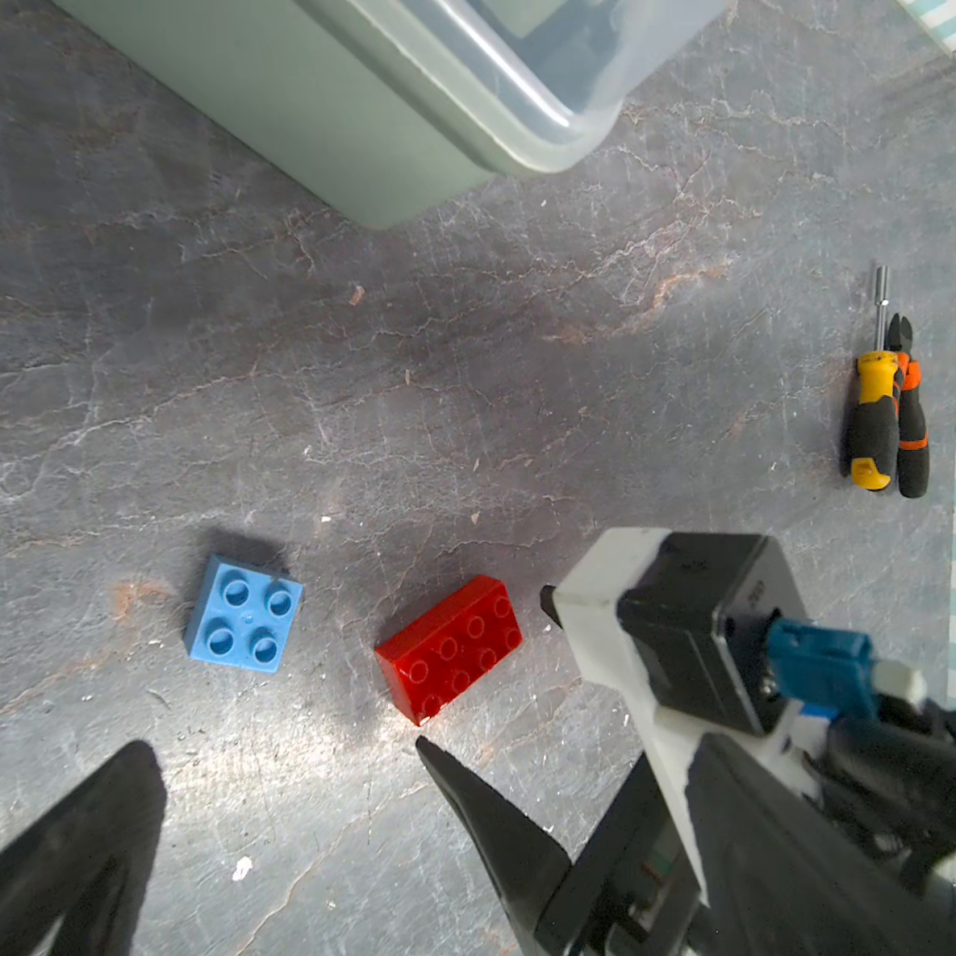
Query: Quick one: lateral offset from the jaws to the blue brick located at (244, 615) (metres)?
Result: 0.062 to the left
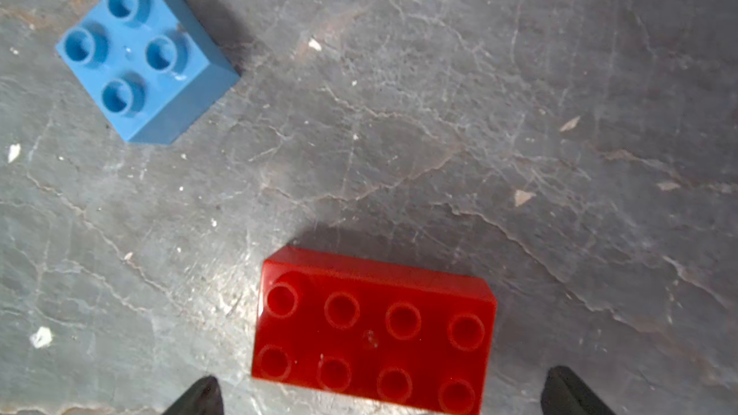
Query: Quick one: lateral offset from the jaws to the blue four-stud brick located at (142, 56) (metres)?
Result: 0.062 to the left
